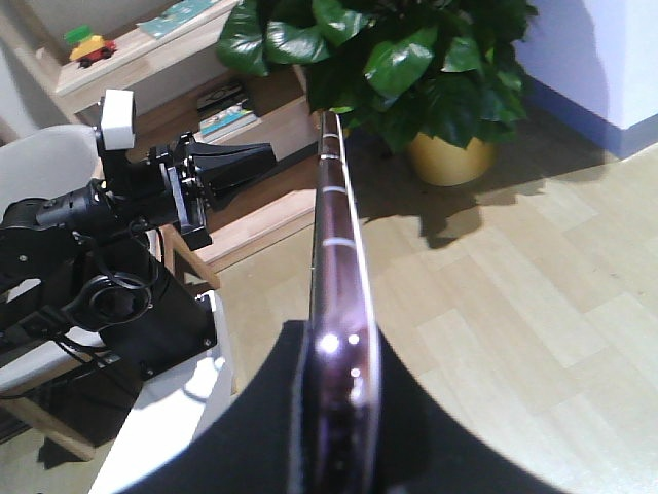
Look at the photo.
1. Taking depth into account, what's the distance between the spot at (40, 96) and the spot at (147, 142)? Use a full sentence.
The actual distance between the spot at (40, 96) and the spot at (147, 142) is close to 34.5 centimetres.
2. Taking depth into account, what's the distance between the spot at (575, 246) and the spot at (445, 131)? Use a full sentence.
The actual distance between the spot at (575, 246) and the spot at (445, 131) is close to 47.6 centimetres.
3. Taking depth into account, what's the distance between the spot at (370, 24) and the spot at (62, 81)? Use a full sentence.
The actual distance between the spot at (370, 24) and the spot at (62, 81) is close to 83.9 centimetres.
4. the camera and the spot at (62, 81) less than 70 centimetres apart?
no
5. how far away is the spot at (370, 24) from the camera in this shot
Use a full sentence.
The camera sees the spot at (370, 24) at a depth of 118.2 centimetres.
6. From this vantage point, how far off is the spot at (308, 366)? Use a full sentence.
In camera coordinates, the spot at (308, 366) has a depth of 8.8 centimetres.
